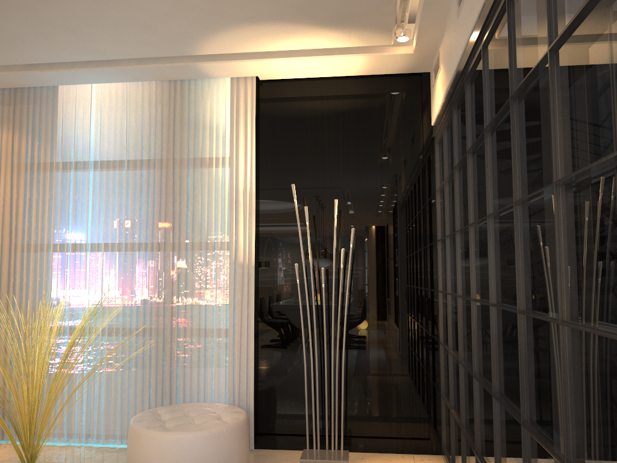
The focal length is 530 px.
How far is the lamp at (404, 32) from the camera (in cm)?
334.9
